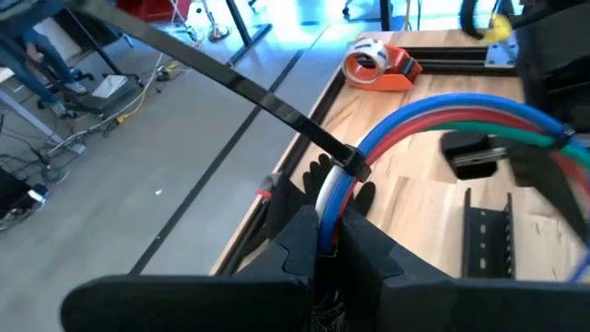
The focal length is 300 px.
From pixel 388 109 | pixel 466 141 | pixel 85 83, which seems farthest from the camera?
pixel 85 83

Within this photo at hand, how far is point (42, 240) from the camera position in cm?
195.0

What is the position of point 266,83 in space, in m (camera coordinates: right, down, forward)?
(-0.254, -0.708, 2.472)

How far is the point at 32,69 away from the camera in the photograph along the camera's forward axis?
2.793 metres

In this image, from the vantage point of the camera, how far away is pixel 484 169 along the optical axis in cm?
26.3

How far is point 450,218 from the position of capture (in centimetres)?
42.7

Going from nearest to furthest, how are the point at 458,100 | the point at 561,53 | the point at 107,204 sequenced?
the point at 458,100 < the point at 561,53 < the point at 107,204

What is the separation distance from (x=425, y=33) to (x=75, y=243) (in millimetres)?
2202

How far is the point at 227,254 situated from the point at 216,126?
192.0 centimetres

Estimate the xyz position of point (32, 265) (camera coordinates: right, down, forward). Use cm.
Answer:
(-163.5, 59.4, 182.3)

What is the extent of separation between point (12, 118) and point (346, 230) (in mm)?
3627

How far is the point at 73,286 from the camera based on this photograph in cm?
163.7

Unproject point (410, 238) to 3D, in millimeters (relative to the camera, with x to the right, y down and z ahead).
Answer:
(162, 99, 426)

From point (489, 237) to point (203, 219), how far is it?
1554 mm

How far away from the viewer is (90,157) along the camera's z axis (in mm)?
2478

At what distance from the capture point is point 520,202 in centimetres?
41.1

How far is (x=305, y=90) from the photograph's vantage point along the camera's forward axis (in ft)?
7.403

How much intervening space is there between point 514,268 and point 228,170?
1.720 metres

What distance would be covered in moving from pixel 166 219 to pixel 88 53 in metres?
3.085

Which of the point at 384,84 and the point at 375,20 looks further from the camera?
the point at 375,20

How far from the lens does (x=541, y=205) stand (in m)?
0.401

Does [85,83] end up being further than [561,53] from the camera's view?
Yes

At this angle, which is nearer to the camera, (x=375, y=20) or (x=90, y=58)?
(x=375, y=20)
